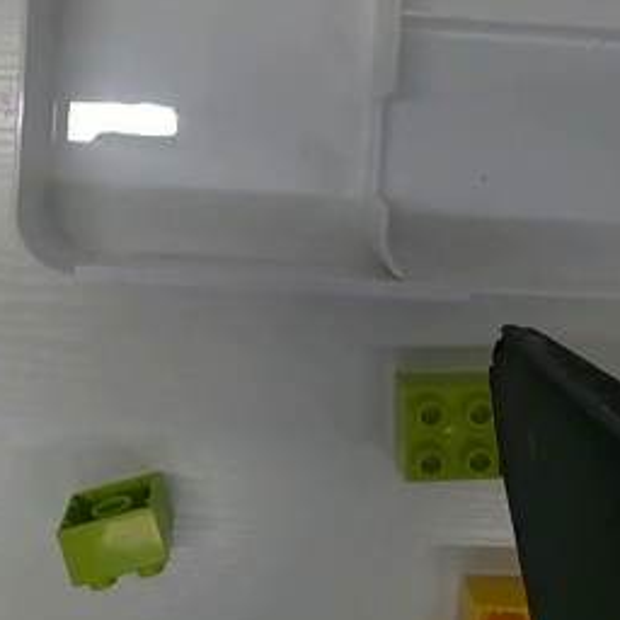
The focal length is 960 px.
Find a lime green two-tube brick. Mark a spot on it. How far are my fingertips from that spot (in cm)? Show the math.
Where the fingertips would meet: pixel (217, 343), depth ≈ 14.9 cm
Lime green two-tube brick: pixel (115, 531), depth ≈ 29.6 cm
Forward = object depth − fingertip depth = 29.6 − 14.9 = 14.7 cm
Right of the fingertips ≈ -3.8 cm
Down from the fingertips ≈ 7.5 cm
Straight-line distance = √(forward² + right² + down²) = √(14.7² + (-3.8)² + 7.5²) = 16.9 cm
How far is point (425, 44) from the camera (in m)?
0.308
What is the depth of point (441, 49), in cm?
30.8
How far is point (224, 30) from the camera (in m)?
0.306
